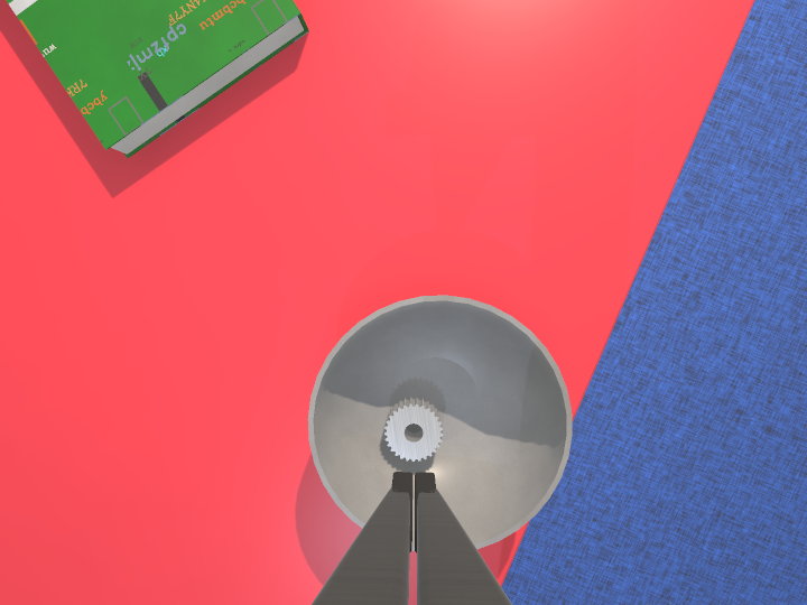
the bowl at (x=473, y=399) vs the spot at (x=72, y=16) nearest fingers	bowl at (x=473, y=399)
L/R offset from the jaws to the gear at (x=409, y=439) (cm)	0.3 to the left
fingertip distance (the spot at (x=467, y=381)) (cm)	14.6
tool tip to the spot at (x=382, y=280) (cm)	16.3
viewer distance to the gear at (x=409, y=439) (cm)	29.0
